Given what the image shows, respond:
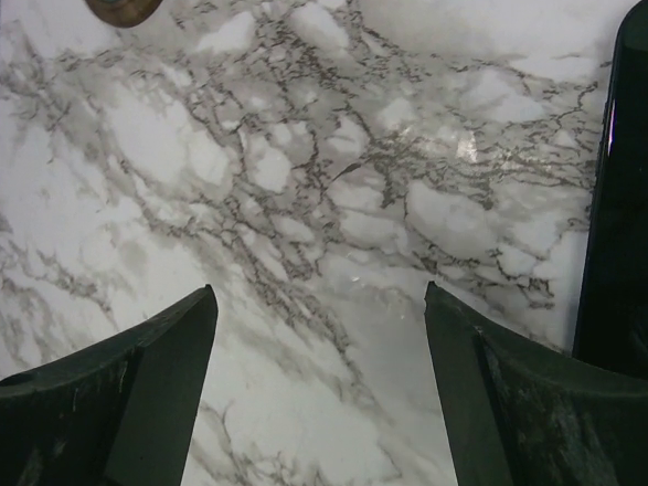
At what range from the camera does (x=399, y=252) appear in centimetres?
18.3

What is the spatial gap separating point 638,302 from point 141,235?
0.846ft

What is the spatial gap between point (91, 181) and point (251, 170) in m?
0.14

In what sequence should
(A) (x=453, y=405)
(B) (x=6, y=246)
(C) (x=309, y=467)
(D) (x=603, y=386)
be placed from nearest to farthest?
(D) (x=603, y=386)
(A) (x=453, y=405)
(C) (x=309, y=467)
(B) (x=6, y=246)

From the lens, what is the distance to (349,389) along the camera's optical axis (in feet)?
0.67

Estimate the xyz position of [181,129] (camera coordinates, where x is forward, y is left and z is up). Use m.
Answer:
(0.245, 0.080, 0.064)

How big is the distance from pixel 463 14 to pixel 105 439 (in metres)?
0.17

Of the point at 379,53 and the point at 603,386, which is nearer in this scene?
the point at 603,386

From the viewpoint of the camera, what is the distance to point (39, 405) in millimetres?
63

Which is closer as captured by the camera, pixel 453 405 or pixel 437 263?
pixel 453 405

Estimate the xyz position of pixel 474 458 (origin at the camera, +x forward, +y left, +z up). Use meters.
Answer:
(0.098, -0.034, -0.050)

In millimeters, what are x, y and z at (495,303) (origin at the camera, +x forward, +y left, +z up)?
(164, -66, -23)

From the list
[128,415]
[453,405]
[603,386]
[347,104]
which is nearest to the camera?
[603,386]

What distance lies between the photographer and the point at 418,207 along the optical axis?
17.6cm

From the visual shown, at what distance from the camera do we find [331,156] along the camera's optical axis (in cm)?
19.5

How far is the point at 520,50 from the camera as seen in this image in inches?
5.88

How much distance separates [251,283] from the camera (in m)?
0.23

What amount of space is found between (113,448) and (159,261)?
197 millimetres

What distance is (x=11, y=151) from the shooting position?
0.35 m

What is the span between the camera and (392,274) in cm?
18.6

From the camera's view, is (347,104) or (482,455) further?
(347,104)

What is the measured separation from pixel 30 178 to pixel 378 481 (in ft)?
1.09

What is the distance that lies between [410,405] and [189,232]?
0.15 m
